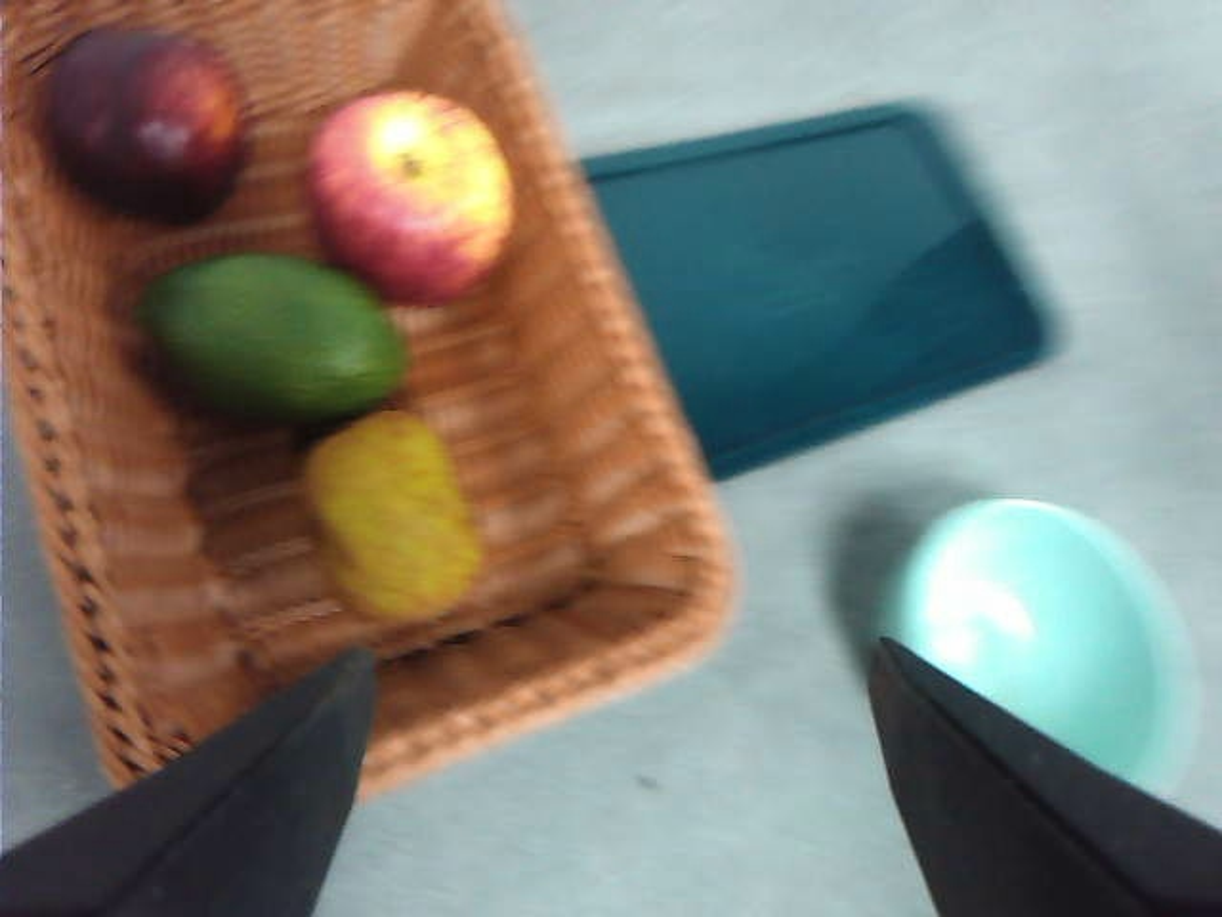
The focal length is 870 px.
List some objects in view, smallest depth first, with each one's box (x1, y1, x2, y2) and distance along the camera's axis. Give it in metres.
yellow fruit: [306, 411, 481, 621], 0.278 m
green avocado: [137, 254, 409, 422], 0.282 m
red apple: [48, 29, 246, 222], 0.289 m
brown woven basket: [2, 0, 731, 793], 0.294 m
red apple: [309, 92, 514, 304], 0.297 m
mint green cup: [880, 499, 1199, 793], 0.401 m
dark teal tray: [584, 107, 1046, 478], 0.432 m

